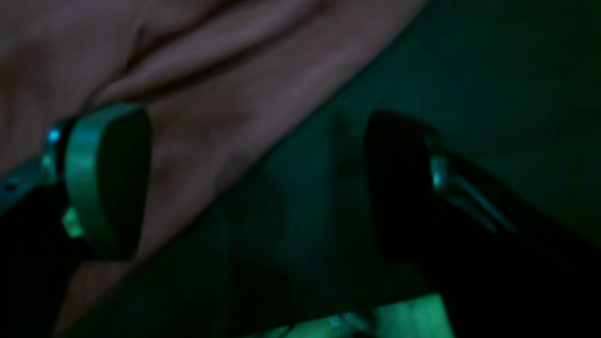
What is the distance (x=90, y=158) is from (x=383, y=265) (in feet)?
0.401

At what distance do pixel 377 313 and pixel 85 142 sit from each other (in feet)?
0.437

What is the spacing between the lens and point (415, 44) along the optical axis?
14.5 centimetres

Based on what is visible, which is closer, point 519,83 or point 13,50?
point 519,83

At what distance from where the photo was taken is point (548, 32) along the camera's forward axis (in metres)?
0.135

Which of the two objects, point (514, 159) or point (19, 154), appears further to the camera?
point (19, 154)

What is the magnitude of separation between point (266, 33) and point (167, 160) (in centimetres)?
7.7

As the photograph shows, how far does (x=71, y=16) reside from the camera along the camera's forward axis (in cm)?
18.0

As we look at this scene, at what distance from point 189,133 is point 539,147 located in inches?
5.56

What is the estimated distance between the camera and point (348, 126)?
153mm

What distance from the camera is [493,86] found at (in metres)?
0.140

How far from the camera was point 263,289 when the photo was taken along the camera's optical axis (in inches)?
6.63

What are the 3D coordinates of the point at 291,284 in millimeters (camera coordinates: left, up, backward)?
(5, -52, -165)

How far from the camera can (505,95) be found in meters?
0.139

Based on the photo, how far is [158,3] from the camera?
0.551 ft

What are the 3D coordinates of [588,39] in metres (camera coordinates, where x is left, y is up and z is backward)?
(-0.095, 0.044, -0.132)

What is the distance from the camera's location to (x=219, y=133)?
0.544 feet

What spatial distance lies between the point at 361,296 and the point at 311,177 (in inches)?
2.15

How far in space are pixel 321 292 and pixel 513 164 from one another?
0.090 m

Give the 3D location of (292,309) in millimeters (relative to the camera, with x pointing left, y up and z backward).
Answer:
(4, -64, -166)

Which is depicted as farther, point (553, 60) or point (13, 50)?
point (13, 50)
